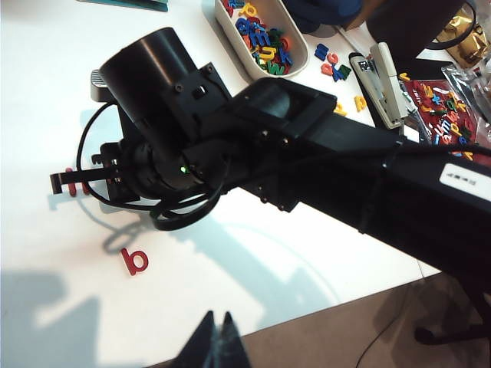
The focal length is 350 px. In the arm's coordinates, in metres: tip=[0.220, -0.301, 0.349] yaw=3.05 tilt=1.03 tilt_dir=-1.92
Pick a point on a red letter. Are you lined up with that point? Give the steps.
Red letter: at (133, 268)
Going straight down, the gripper lands at: (110, 349)
Error right in the image ≈ 0.007 m
Error up in the image ≈ 0.082 m
Image right, in the arm's axes = (cos(yaw), sin(yaw)) = (cos(3.05), sin(3.05)) = (-0.996, 0.091)
Image up, in the arm's axes = (-sin(yaw), cos(yaw)) = (-0.091, -0.996)
Move = error right × image right + error up × image up = 0.007 × (-0.996, 0.091) + 0.082 × (-0.091, -0.996) = (-0.014, -0.081) m
Target = tip + move = (0.220, -0.301) + (-0.014, -0.081) = (0.206, -0.382) m
Length of the move = √((-0.014)² + (-0.081)²) = 0.082 m
Lined up (within 0.02 m)? 0.082 ≥ 0.02, so no
